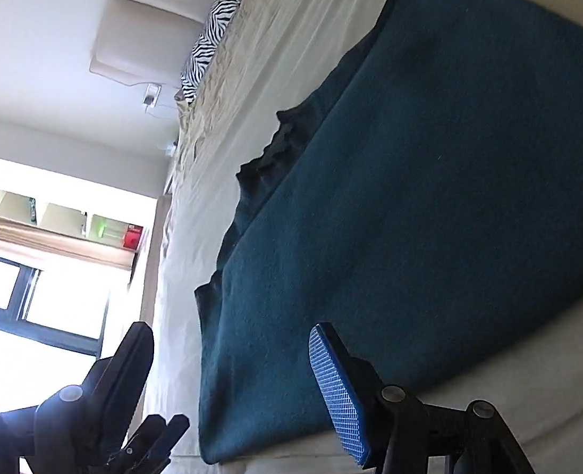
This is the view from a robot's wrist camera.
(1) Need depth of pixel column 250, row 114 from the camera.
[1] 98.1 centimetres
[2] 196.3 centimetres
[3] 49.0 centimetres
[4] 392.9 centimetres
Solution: 3
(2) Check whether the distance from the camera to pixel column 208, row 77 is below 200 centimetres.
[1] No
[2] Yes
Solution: 2
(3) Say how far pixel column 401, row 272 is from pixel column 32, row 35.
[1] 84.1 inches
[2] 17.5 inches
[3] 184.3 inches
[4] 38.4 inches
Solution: 1
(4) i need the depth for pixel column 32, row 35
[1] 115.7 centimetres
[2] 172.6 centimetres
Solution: 1
